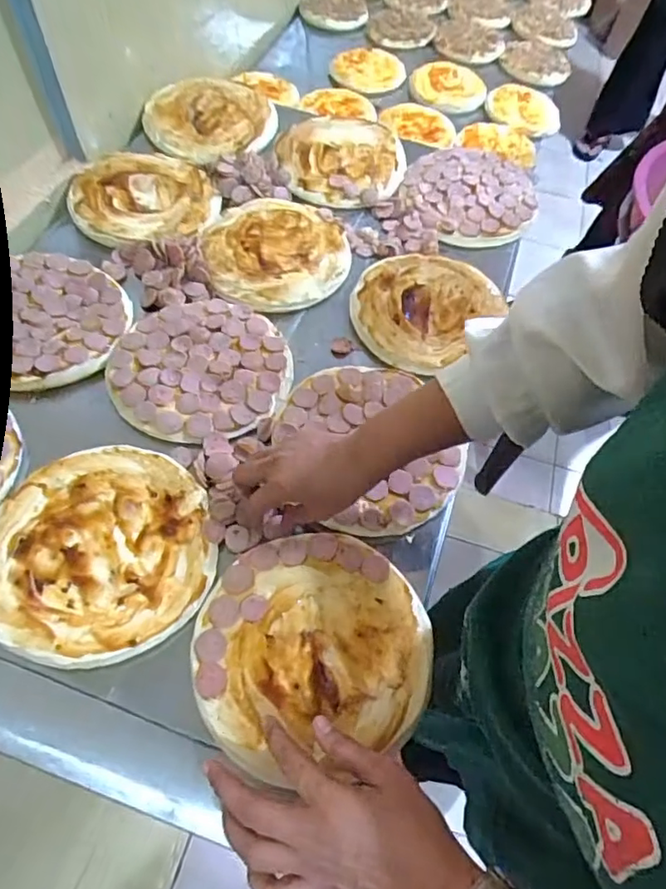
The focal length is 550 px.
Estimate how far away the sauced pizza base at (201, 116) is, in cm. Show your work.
Edge pixels: (148, 139), (274, 106)
Actual size ≈ 20.3 cm
Apparent size = √((274 - 148)² + (139 - 106)²) = 130 px
Depth = focal length × actual size / apparent size = 550 × 20.3 / 130 = 85.9 cm
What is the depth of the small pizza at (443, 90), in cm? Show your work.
Edge pixels: (410, 74), (484, 103)
Actual size ≈ 15.6 cm
Apparent size = √((484 - 410)² + (103 - 74)²) = 79 px
Depth = focal length × actual size / apparent size = 550 × 15.6 / 79 = 108.6 cm
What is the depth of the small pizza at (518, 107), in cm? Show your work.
Edge pixels: (487, 95), (560, 125)
Actual size ≈ 15.8 cm
Apparent size = √((560 - 487)² + (125 - 95)²) = 79 px
Depth = focal length × actual size / apparent size = 550 × 15.8 / 79 = 110.0 cm
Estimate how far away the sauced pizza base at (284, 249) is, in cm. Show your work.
Edge pixels: (200, 253), (351, 253)
Actual size ≈ 20.1 cm
Apparent size = 351 - 200 = 151 px
Depth = focal length × actual size / apparent size = 550 × 20.1 / 151 = 73.2 cm
